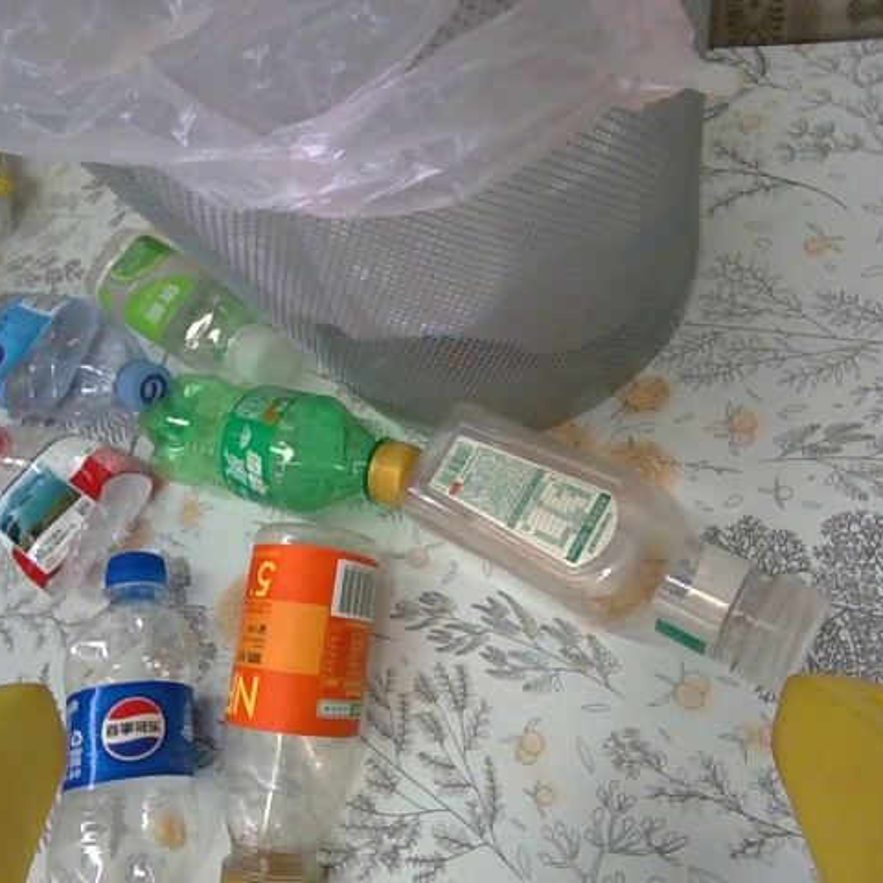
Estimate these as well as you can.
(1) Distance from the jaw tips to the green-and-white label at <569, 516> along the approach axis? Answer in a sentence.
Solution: The fingertips would come level with the green-and-white label at <569, 516> after a forward move of 163 millimeters.
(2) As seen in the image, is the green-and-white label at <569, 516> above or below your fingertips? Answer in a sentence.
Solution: The green-and-white label at <569, 516> appears above the fingertips in the image.
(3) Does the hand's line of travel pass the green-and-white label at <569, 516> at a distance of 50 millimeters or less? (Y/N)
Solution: N
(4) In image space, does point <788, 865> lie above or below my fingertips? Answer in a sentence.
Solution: Point <788, 865> appears below the fingertips in the shot.
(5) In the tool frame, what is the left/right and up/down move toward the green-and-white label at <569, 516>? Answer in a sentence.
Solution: The alignment correction needed for the green-and-white label at <569, 516> in the tool frame is 60 millimeters right and 68 millimeters down.
